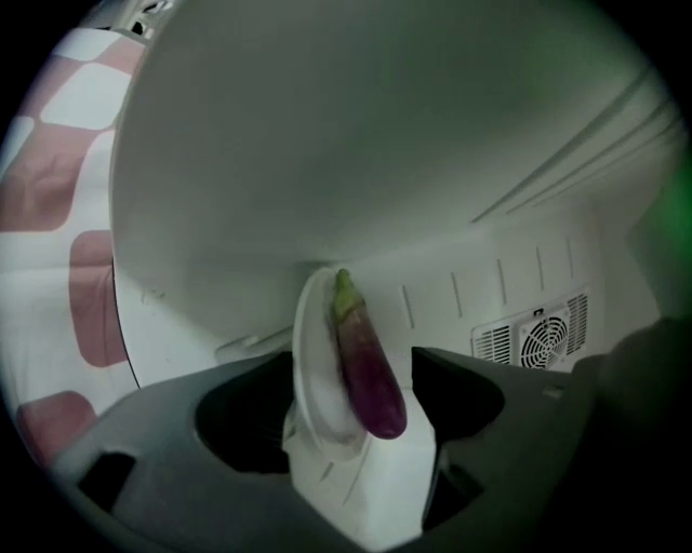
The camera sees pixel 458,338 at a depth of 192mm.
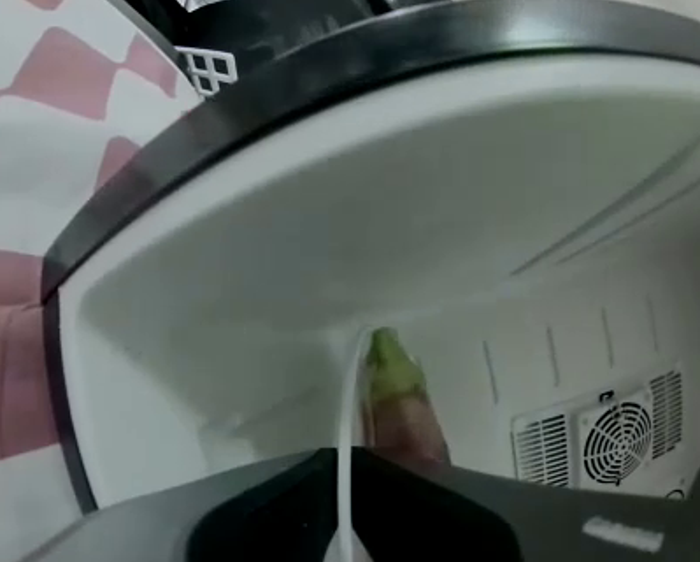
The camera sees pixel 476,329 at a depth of 239mm.
